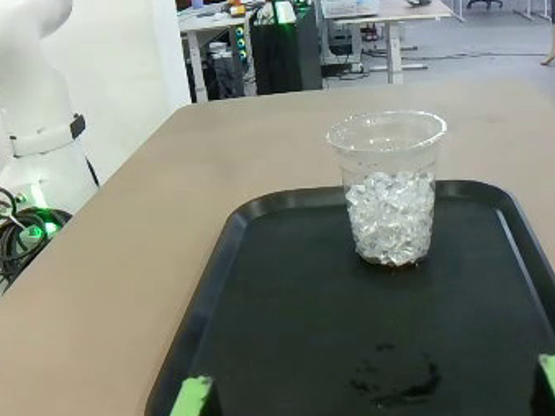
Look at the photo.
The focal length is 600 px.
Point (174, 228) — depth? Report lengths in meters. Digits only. 0.57
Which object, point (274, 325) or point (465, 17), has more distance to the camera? point (465, 17)
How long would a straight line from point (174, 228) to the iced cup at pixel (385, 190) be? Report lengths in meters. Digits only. 0.24
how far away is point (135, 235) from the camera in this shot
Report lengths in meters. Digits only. 0.57
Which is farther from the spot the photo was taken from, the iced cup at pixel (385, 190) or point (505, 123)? point (505, 123)
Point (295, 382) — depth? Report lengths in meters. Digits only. 0.34
